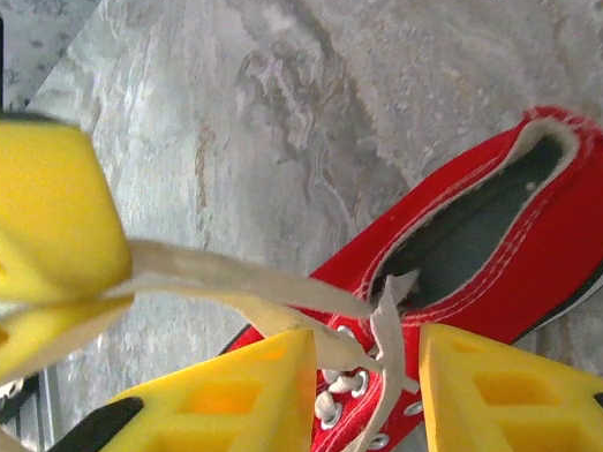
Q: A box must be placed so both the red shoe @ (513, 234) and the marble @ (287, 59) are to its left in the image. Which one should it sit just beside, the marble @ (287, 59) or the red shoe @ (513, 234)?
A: the red shoe
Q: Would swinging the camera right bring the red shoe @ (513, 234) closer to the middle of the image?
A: yes
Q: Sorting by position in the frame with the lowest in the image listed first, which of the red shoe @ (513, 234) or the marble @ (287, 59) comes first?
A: the red shoe
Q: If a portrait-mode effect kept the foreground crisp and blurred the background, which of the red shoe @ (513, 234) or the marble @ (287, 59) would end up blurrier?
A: the marble
